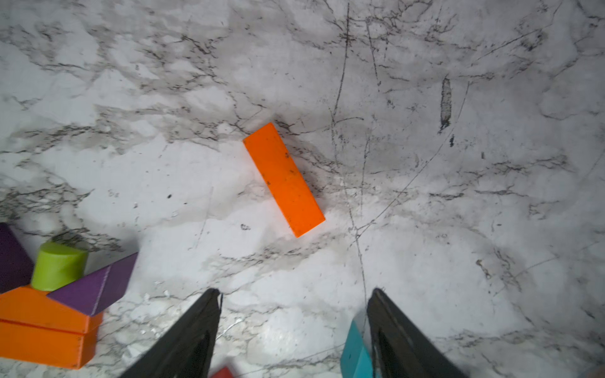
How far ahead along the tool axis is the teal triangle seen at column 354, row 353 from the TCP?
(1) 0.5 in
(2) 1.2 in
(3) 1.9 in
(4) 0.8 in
(2)
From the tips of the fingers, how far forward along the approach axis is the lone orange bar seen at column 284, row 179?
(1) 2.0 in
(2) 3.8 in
(2)
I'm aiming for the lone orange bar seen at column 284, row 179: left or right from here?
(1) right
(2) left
(2)
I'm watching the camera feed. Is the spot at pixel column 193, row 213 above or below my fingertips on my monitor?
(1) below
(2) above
(2)
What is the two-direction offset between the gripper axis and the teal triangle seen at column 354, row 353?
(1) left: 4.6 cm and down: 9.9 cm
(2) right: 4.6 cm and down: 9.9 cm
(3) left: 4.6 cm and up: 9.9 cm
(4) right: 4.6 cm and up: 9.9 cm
(2)
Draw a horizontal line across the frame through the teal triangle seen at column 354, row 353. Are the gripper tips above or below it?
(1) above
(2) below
(1)
